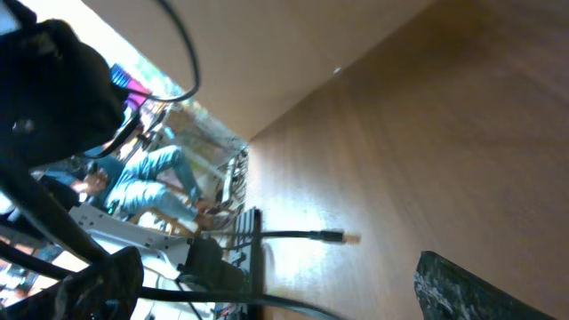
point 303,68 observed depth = 33.6 inches
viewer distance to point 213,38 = 31.1 inches
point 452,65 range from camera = 23.0 inches
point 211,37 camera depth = 31.0 inches
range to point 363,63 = 32.3 inches
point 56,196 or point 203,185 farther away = point 203,185
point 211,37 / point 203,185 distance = 77.8 inches
